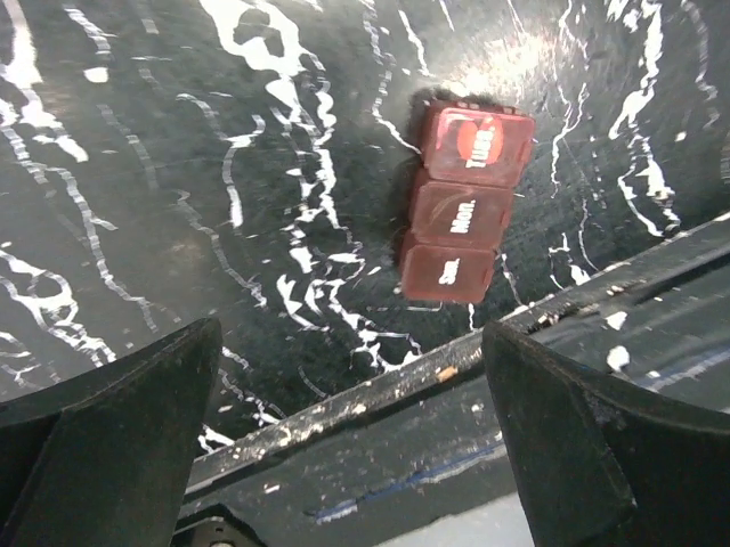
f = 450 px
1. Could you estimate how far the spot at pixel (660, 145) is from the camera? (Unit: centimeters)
20.1 cm
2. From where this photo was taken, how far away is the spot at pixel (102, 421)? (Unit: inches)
3.2 in
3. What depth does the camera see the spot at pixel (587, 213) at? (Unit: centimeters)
21.6 cm
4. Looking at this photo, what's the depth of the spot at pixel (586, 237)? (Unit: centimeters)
22.2 cm
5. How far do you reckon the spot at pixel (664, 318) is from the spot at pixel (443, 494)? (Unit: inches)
7.3 in
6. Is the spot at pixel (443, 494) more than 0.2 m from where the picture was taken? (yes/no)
yes
